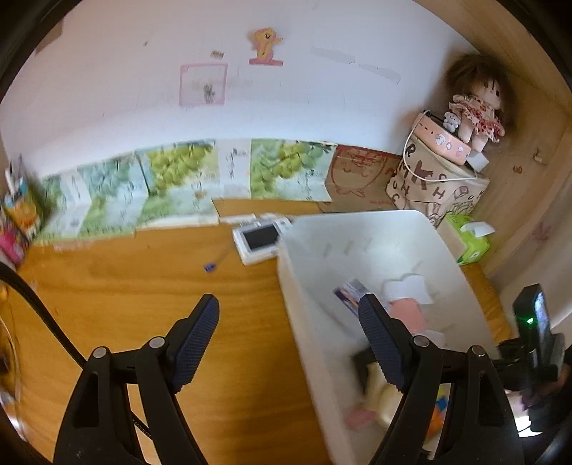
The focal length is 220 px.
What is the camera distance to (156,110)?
0.265 meters

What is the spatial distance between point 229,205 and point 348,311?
0.268m

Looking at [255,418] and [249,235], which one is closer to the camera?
[255,418]

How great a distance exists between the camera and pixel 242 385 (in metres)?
0.209

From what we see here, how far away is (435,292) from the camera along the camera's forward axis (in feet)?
0.909

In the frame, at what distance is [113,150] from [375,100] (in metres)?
0.489

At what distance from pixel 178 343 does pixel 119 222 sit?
381 mm

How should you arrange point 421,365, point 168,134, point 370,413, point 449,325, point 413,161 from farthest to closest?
point 413,161
point 168,134
point 449,325
point 370,413
point 421,365

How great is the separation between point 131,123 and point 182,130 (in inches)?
3.86

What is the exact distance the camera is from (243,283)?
29.5cm

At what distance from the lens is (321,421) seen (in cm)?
18.2

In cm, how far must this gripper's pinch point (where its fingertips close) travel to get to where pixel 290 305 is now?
12.8

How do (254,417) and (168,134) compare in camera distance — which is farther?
(168,134)

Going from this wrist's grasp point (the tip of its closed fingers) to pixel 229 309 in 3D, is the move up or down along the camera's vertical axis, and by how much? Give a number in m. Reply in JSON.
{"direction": "down", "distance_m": 0.056}

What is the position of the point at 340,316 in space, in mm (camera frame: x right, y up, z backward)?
(73, -103, -276)

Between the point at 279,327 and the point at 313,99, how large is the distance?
35.2 centimetres

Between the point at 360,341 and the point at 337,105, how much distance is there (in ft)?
1.223

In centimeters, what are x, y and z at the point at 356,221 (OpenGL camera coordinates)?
(9.9, 2.5, -29.7)

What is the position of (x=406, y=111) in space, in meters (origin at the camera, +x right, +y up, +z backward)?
(0.242, 0.258, -0.340)

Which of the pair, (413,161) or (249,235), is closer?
(249,235)

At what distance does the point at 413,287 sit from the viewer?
301 mm

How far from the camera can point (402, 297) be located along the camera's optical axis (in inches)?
11.39

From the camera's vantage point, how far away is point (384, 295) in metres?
0.301

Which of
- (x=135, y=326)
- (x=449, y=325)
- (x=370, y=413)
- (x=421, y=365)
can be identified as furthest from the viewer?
(x=449, y=325)

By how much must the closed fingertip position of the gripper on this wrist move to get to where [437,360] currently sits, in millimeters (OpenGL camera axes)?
(54, -8, 75)

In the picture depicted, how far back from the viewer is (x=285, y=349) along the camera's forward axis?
24.4cm

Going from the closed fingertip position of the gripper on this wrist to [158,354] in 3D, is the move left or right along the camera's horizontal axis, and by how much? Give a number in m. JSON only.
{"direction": "left", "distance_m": 0.046}
